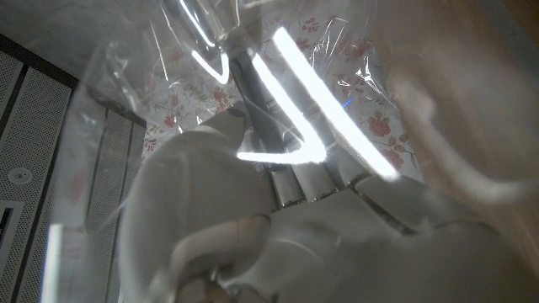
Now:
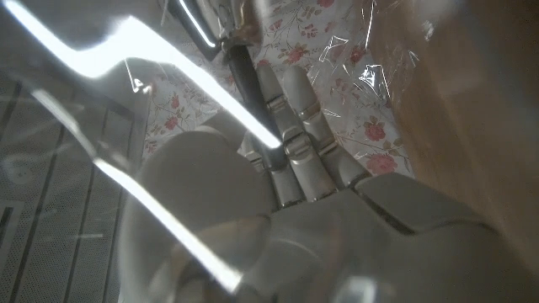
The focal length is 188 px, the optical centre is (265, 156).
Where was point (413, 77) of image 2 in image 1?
[421, 68]
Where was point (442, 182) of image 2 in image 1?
[452, 178]
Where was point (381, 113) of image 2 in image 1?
[386, 107]
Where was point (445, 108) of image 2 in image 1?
[455, 100]
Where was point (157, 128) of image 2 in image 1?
[157, 127]
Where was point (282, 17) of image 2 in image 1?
[282, 11]
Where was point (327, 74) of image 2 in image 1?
[329, 69]
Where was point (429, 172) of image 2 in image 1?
[438, 169]
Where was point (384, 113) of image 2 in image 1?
[389, 107]
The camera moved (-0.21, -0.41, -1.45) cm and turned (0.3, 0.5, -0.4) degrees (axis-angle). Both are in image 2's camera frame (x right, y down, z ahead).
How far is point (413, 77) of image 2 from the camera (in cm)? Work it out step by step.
Match in image 1: (421, 68)
Lens distortion: small, but non-square pixels can throw off triangulation
Depth ≈ 38.2 cm
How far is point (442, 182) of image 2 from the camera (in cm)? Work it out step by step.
Match in image 1: (452, 178)
Lens distortion: small
Corrected for the turn = (452, 178) rotated by (-0.3, -0.5, 0.4) degrees = (449, 180)
Parallax in x = 449 − 442 = 7 px, too small to triangulate
Depth ≈ 35.4 cm
